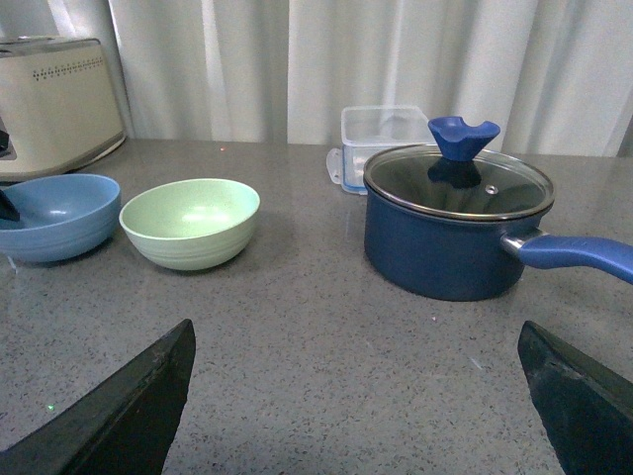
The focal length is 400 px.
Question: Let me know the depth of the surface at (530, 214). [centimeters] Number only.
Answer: 29

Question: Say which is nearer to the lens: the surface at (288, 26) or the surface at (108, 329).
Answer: surface at (108, 329)

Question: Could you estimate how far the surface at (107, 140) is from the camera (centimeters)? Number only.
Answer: 68

